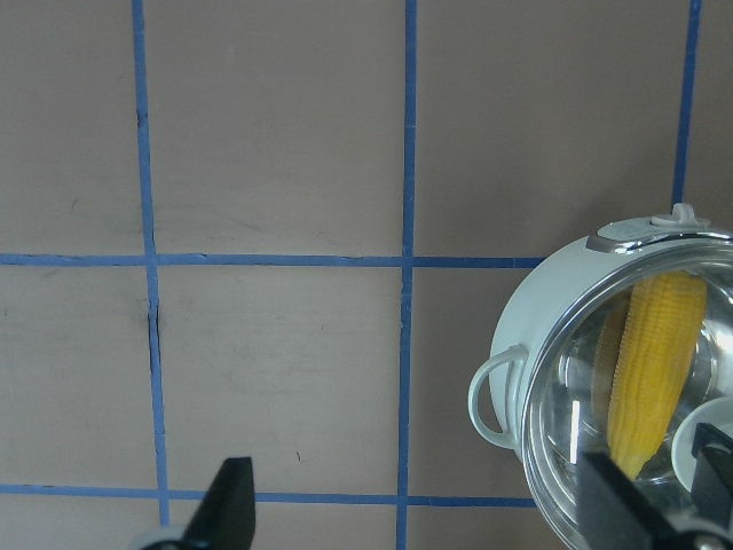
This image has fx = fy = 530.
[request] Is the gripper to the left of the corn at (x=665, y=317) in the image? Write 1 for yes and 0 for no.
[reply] 1
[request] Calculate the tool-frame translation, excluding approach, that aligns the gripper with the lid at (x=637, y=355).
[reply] Right 19.5 cm and down 3.0 cm.
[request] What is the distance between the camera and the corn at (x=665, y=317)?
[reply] 39.6 cm.
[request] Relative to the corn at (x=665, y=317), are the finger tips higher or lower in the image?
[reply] Lower.
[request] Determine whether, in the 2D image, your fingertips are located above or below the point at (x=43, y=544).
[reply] Above.
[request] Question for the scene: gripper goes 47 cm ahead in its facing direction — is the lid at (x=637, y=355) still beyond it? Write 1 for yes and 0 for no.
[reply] 0
